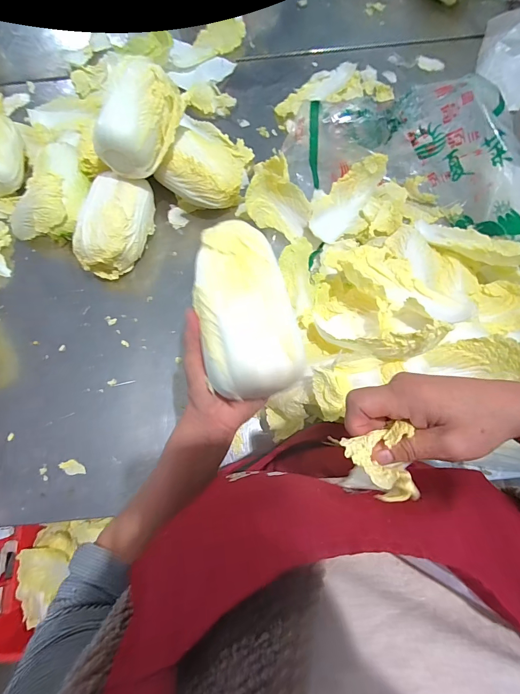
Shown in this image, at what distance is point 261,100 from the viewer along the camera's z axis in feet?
2.442

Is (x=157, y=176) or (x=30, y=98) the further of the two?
(x=30, y=98)

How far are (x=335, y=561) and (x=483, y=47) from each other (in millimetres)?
1088

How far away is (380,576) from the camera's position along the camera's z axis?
185 mm

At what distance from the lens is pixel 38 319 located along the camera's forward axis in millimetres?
619

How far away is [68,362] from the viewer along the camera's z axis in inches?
23.23

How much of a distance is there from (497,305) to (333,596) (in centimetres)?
53.3

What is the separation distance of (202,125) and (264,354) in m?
0.641

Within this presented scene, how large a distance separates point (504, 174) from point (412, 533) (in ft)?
2.125

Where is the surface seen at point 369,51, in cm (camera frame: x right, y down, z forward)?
(25.3, -68.2, 79.0)

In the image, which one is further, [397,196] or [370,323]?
[397,196]

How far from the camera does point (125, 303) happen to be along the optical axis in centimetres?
61.7

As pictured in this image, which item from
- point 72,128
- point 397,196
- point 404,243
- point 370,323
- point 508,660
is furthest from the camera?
point 72,128

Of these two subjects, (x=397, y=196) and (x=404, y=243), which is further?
(x=397, y=196)

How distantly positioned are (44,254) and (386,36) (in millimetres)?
914

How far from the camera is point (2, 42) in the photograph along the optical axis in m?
0.844

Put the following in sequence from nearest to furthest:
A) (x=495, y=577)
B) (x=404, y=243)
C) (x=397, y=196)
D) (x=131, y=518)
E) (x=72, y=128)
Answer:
(x=495, y=577), (x=131, y=518), (x=404, y=243), (x=397, y=196), (x=72, y=128)

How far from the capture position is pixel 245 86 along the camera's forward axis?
763 millimetres

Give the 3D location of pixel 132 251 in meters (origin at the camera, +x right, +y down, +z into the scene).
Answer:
(-0.223, -0.167, 0.596)

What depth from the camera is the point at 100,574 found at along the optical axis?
279 millimetres

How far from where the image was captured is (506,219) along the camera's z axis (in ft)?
1.830

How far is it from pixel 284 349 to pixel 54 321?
0.511 meters

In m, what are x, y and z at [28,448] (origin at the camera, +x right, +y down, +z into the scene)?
(-0.373, 0.163, 0.551)
